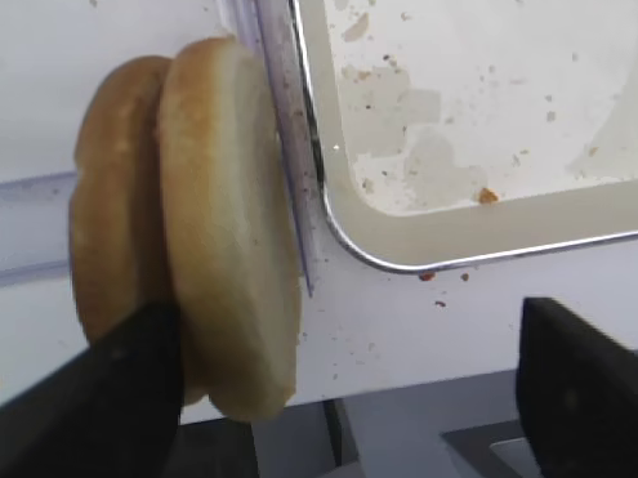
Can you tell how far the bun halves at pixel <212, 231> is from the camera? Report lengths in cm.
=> 11.9 centimeters.
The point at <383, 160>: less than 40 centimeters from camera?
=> Yes.
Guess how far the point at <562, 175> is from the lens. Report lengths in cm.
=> 21.5 centimeters.
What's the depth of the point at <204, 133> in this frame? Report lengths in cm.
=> 12.0 centimeters.
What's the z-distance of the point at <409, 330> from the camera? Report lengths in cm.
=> 23.8 centimeters.
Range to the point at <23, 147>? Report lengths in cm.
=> 20.6 centimeters.
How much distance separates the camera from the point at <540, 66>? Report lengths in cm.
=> 20.1 centimeters.
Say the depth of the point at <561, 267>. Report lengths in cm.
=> 23.0 centimeters.
